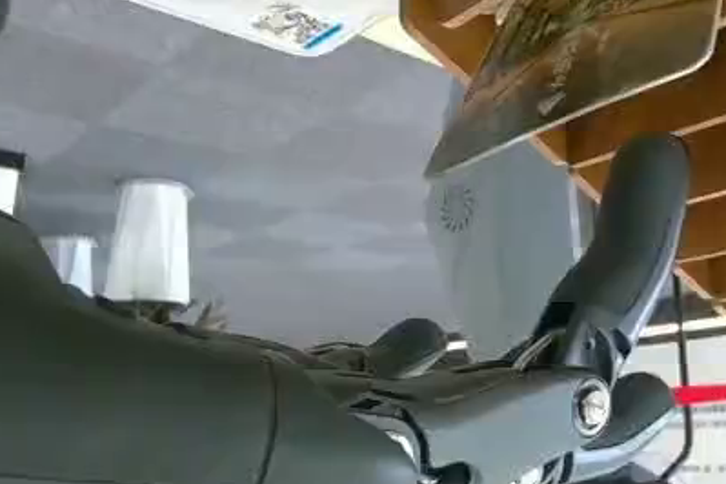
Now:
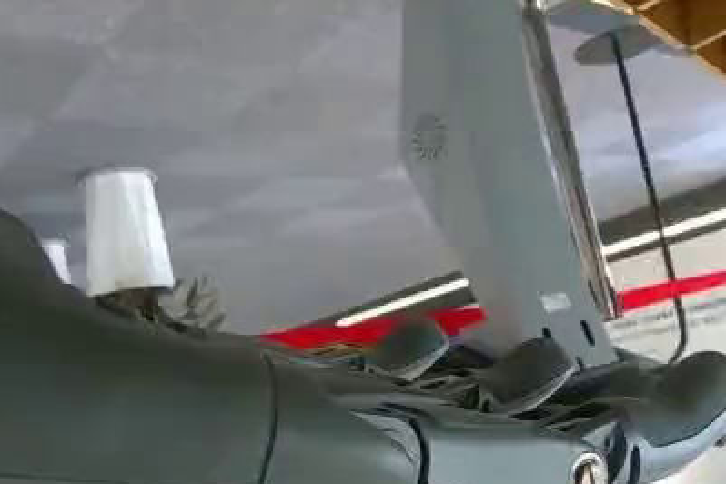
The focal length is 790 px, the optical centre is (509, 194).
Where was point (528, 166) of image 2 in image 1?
[552, 253]
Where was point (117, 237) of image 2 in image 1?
[142, 246]
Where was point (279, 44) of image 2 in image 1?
[330, 87]
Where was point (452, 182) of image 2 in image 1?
[472, 257]
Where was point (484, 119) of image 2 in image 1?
[516, 198]
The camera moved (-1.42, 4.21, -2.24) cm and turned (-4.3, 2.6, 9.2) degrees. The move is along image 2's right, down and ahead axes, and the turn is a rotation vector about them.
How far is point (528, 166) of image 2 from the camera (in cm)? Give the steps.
Match in image 1: (552, 253)
Lens distortion: small
With the camera's turn undone = (552, 253) rotated by (4.3, -2.6, -9.2) degrees = (520, 189)
Disparity in y = 189 - 166 = 23 px
Pixels from centre = 189 - 194 = -5 px
Depth = (focal length * move down - pixels from centre * move ahead) / disparity = (790 * 4.21 - (-5) * (-2.24)) / 23 = (3325.9 - 11.2) / 23 = 3314.7 / 23 = 144.1 cm
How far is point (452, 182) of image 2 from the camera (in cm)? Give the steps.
Match in image 1: (472, 257)
Lens distortion: small
With the camera's turn undone = (472, 257) rotated by (4.3, -2.6, -9.2) degrees = (442, 206)
Disparity in y = 206 - 182 = 24 px
Pixels from centre = 206 - 194 = 12 px
Depth = (focal length * move down - pixels from centre * move ahead) / disparity = (790 * 4.21 - 12 * (-2.24)) / 24 = (3325.9 - (-26.88)) / 24 = 3352.78 / 24 = 139.7 cm
